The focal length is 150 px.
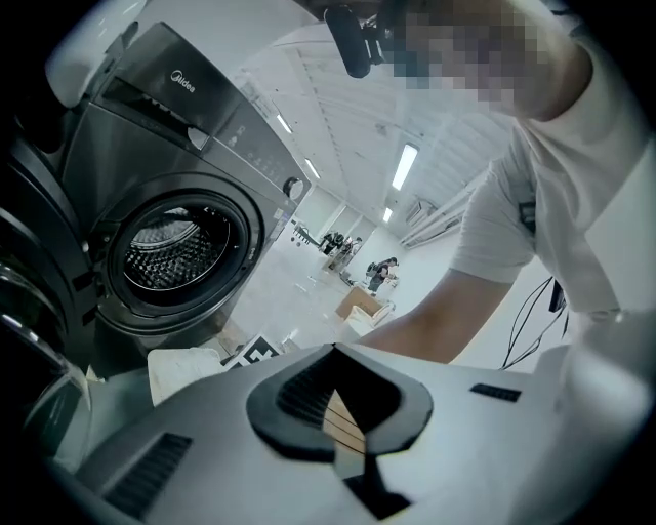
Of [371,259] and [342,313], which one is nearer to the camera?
[342,313]

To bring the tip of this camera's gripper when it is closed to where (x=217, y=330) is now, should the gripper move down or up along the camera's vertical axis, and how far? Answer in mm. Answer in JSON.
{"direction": "down", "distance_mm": 249}

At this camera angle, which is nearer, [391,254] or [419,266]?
[419,266]

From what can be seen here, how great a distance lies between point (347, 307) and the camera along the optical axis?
8.481 ft

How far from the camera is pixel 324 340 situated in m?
1.740

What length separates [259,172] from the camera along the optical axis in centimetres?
30.1

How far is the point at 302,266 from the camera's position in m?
3.264

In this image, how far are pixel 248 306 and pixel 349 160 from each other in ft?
12.291

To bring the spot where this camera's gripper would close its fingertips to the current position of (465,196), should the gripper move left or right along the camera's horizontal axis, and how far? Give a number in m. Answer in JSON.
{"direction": "right", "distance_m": 1.720}

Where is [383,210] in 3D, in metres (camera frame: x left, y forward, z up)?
(-1.625, 4.430, 1.707)

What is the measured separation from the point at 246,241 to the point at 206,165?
0.260 metres

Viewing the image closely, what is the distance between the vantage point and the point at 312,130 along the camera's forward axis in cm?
291.3

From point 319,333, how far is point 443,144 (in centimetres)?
285.6

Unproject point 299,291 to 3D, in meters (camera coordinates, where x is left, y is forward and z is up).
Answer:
(0.504, 2.496, -0.414)

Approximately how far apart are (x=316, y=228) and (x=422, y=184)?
3.533m

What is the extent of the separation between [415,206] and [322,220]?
9.962 feet

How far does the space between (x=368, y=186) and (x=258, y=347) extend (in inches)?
174.33

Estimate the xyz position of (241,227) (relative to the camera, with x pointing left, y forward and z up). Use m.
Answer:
(0.241, 0.379, 0.107)

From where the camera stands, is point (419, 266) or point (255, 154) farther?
point (419, 266)

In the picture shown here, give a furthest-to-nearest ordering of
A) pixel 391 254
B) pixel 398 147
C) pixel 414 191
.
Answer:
pixel 391 254
pixel 414 191
pixel 398 147

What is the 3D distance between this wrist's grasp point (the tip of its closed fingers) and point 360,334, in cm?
142.9

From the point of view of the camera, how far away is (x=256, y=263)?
54.0 cm

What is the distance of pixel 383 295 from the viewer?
3.689 m

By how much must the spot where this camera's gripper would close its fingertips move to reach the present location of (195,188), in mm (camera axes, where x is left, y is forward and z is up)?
(256, 103, 198)

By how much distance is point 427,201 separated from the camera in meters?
2.684

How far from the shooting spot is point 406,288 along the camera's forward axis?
284.6cm

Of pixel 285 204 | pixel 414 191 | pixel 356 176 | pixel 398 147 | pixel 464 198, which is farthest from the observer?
pixel 356 176
